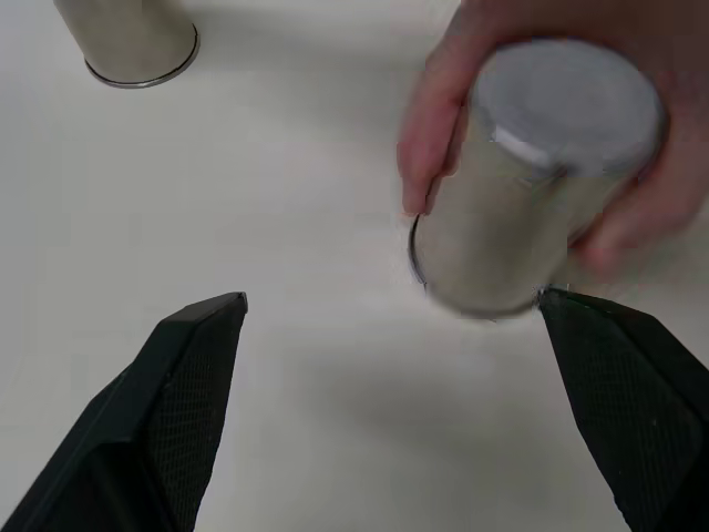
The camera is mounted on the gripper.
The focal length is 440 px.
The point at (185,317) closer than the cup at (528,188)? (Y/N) Y
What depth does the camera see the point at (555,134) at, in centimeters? About 10.7 cm from the camera.
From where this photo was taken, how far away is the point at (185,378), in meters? The depth is 0.067 m.
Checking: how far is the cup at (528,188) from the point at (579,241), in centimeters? About 3.6 cm apart.
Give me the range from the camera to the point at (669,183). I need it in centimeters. It's roughly 12.1 cm from the lens.
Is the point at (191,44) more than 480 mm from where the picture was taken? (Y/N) N
